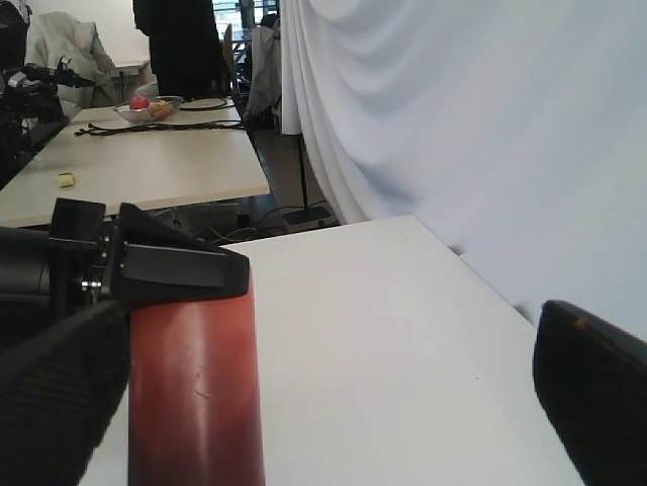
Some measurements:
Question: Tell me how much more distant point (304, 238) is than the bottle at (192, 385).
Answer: 28.2 inches

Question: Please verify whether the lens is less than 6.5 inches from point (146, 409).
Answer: no

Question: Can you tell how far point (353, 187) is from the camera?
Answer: 52.0 inches

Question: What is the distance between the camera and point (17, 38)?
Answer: 79.9 inches

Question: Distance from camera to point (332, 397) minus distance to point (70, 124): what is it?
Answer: -57.2 inches

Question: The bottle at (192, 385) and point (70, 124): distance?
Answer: 82.5 inches

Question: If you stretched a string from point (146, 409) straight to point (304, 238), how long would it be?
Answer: 28.3 inches

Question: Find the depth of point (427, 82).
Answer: 33.0 inches

